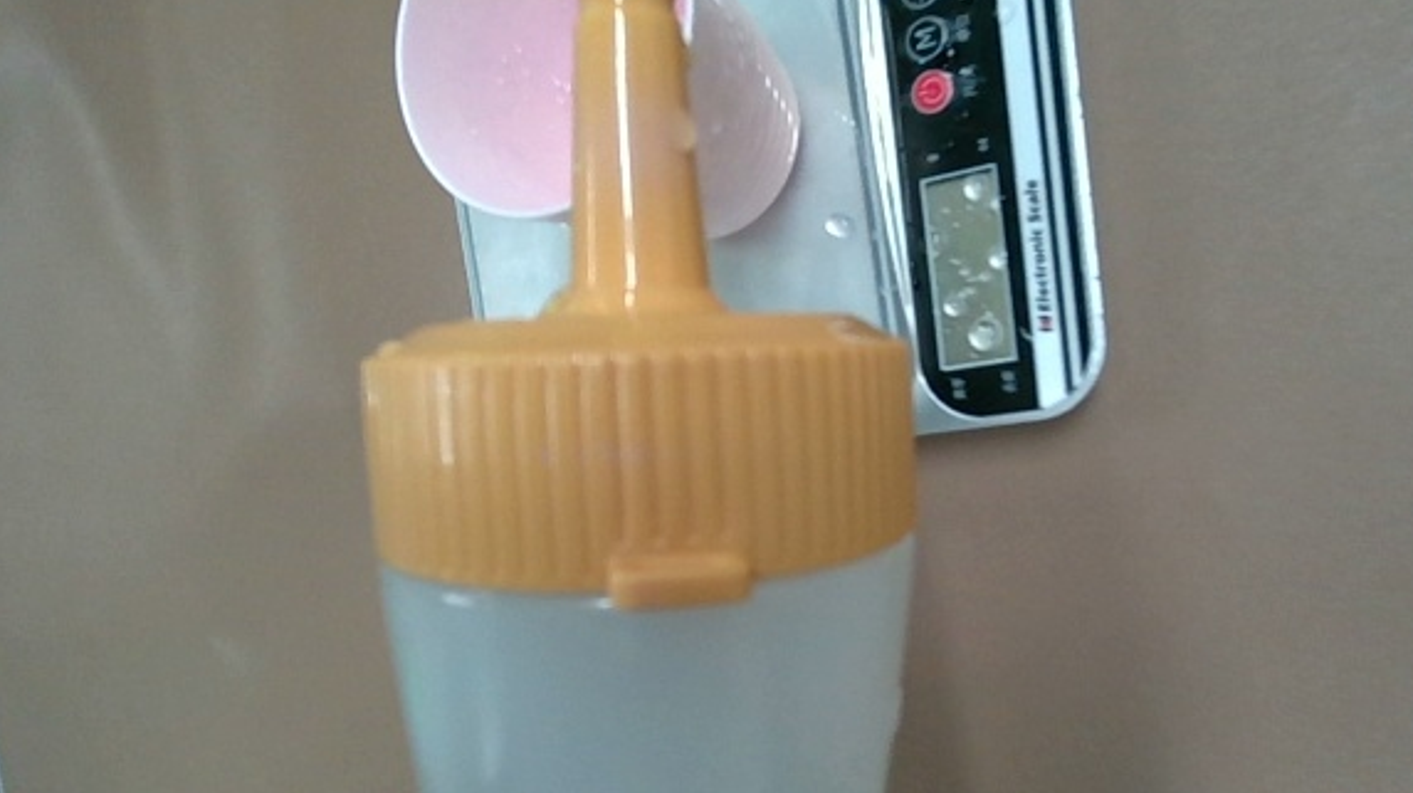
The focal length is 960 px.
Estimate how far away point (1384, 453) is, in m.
0.249
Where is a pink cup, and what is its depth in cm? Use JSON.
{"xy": [485, 43], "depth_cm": 20.8}
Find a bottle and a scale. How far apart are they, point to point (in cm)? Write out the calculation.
Bottle: at (643, 492), depth ≈ 7.2 cm
Scale: at (930, 216), depth ≈ 27.0 cm
Gap in the image plane ≈ 9.9 cm
Depth gap = 27.0 − 7.2 = 19.8 cm
Total distance = √(gap in the image plane² + depth gap²) = √(9.9² + 19.8²) = 22.1 cm
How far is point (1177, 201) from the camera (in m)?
0.262
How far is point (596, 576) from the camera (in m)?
0.072
